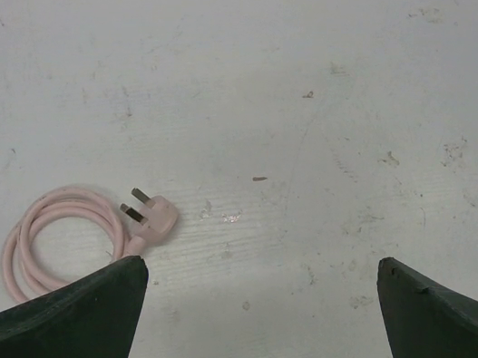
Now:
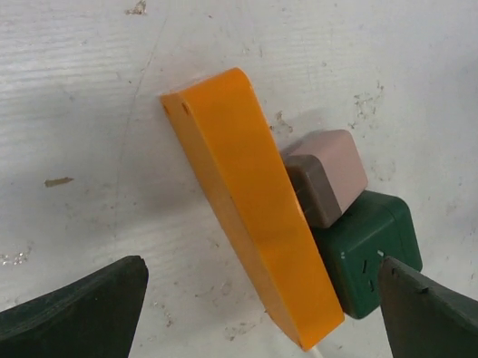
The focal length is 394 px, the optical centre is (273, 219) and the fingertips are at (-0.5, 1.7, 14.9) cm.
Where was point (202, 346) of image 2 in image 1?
[334, 306]
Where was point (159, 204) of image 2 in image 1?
[311, 199]
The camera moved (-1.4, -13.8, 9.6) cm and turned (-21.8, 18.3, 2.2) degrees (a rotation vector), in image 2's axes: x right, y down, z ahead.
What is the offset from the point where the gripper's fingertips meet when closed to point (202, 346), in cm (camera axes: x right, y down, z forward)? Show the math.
Same point in image 1: (334, 306)
Lens distortion: small
Without the rotation = (334, 306) rotated by (21.8, -18.3, -2.2) degrees = (206, 153)
Disparity in y = 153 - 346 = -193 px
Pixels from centre = 153 - 219 = -66 px
Depth = (focal length × move down - pixels from centre × move ahead) / disparity = (394 × (-13.8) - (-66) × 9.6) / (-193) = (-5437.2 - (-633.6)) / (-193) = -4803.6 / (-193) = 24.9 cm
Right of the camera = (x - centre x) × depth / focal length = (202 - 273) × 24.9 / 394 = -4.5 cm
Down from the camera = (y - centre y) × depth / focal length = (346 - 219) × 24.9 / 394 = 8.0 cm
Offset = (right, down, depth) - fingertips = (-4.5, 8.0, 24.9) - (-0.5, 1.7, 14.9) = (-4.0, 6.3, 10.0) cm
Between the fingers? no
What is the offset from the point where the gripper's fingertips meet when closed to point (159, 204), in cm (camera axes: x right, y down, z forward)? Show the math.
Same point in image 1: (311, 199)
Lens distortion: small
Without the rotation = (311, 199) rotated by (21.8, -18.3, -2.2) degrees = (175, 35)
Disparity in y = 35 - 204 = -169 px
Pixels from centre = 35 - 219 = -184 px
Depth = (focal length × move down - pixels from centre × move ahead) / disparity = (394 × (-13.8) - (-184) × 9.6) / (-169) = (-5437.2 - (-1766.4)) / (-169) = -3670.8 / (-169) = 21.7 cm
Right of the camera = (x - centre x) × depth / focal length = (159 - 273) × 21.7 / 394 = -6.3 cm
Down from the camera = (y - centre y) × depth / focal length = (204 - 219) × 21.7 / 394 = -0.8 cm
Offset = (right, down, depth) - fingertips = (-6.3, -0.8, 21.7) - (-0.5, 1.7, 14.9) = (-5.8, -2.5, 6.8) cm
Between the fingers? no
